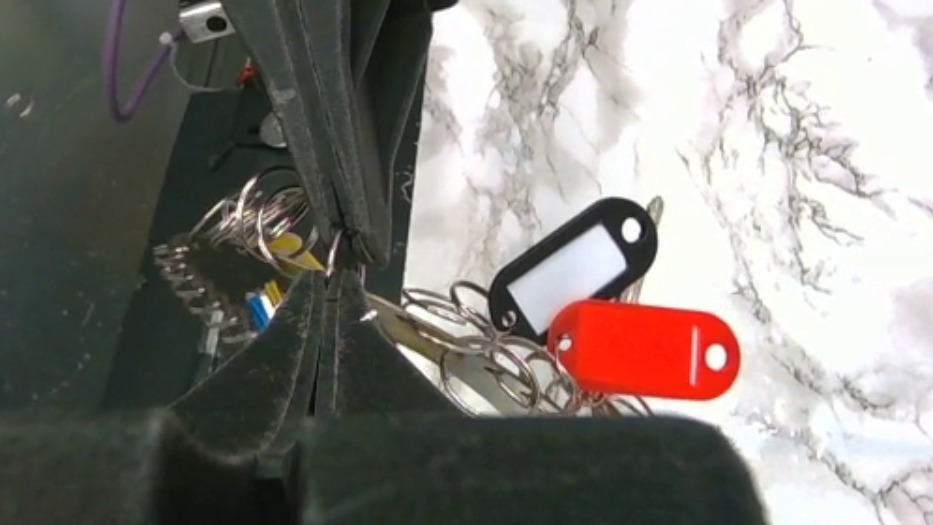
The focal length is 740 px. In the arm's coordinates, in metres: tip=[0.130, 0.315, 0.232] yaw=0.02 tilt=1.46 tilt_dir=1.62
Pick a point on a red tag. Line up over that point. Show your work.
Red tag: at (621, 347)
Going straight down, the gripper lands at: (467, 497)
Offset right in the picture: about 0.059 m
Offset up in the picture: about 0.002 m
Picture right, in the arm's axes = (cos(yaw), sin(yaw)) = (cos(0.02), sin(0.02)) = (1.000, 0.020)
Picture up, in the arm's axes = (-sin(yaw), cos(yaw)) = (-0.020, 1.000)
Move = offset right * picture right + offset up * picture up = 0.059 * (1.000, 0.020) + 0.002 * (-0.020, 1.000) = (0.059, 0.003) m
New position = tip + move = (0.130, 0.315) + (0.059, 0.003) = (0.189, 0.318) m
Distance to move = sqrt(0.059^2 + 0.003^2) = 0.059 m
Lined up before the move (within 0.02 m)? 0.059 >= 0.02, so no
